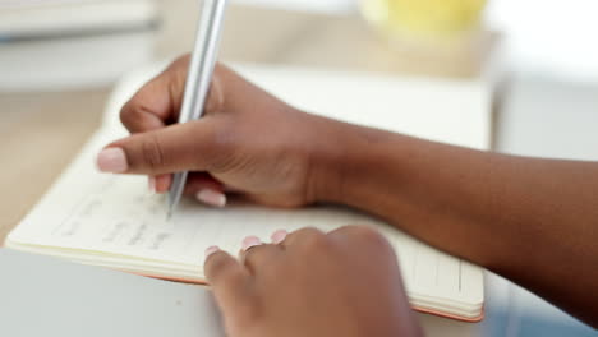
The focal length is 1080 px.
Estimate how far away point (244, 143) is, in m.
0.549
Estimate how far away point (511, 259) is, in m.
0.540
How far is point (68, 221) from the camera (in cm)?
54.4
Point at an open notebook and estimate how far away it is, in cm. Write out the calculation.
Pixel: (183, 241)
Endpoints: (10, 234), (486, 146)
Span in the image = √((486 - 10)² + (234 - 146)²) = 484 px
Actual span ≈ 25.0 cm
Distance from the camera = focal length × actual span / span in the image = 1080 × 25.0 / 484 = 55.8 cm
